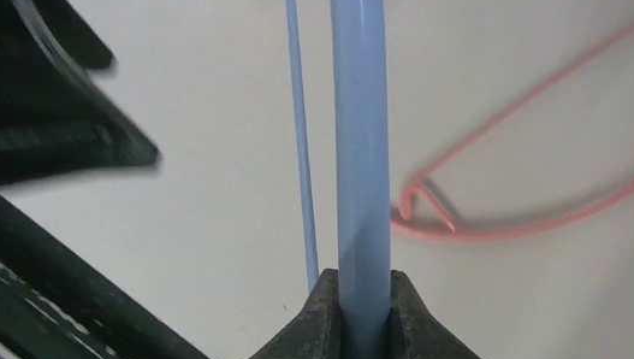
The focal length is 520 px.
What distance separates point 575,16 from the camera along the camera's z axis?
1.445ft

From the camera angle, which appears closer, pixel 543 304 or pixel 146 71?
pixel 543 304

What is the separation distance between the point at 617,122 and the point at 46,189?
48.1 cm

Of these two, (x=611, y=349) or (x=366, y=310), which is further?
(x=611, y=349)

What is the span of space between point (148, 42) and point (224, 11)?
68 millimetres

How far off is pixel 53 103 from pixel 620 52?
1.425 feet

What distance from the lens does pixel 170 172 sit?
17.35 inches

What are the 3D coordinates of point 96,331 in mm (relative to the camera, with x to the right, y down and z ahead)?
(-175, 123, 428)

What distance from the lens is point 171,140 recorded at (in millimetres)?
444

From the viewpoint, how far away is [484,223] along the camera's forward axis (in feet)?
1.377

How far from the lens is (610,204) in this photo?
41.5 centimetres

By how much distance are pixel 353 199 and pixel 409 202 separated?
1.077 ft

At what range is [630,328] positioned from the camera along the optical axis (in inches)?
15.77

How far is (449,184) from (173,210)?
0.227 metres

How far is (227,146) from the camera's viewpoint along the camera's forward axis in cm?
44.1

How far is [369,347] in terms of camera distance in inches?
4.02

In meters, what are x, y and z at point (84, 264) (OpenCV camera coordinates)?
(-0.187, 0.070, 0.438)

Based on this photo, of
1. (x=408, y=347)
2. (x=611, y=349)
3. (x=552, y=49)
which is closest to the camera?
(x=408, y=347)

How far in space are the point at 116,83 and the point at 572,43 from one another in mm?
388

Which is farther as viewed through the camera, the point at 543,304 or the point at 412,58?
the point at 412,58

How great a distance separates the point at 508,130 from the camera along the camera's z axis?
430mm

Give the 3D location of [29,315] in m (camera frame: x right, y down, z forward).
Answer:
(-0.227, 0.108, 0.429)

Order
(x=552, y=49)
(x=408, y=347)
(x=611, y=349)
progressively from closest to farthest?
1. (x=408, y=347)
2. (x=611, y=349)
3. (x=552, y=49)
